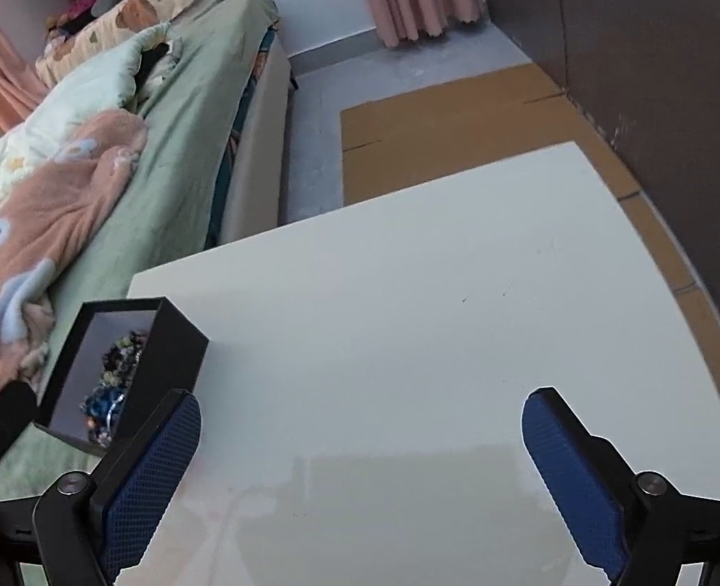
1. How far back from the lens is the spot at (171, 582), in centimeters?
Depth: 20.5 cm.
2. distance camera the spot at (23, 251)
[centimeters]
About 42.9 cm from the camera.
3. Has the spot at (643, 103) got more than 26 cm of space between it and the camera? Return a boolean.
true
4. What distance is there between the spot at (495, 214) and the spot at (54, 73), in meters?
The distance is about 2.007 m.
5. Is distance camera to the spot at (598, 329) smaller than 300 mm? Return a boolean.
true
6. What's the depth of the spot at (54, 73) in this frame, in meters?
That's 1.357 m.
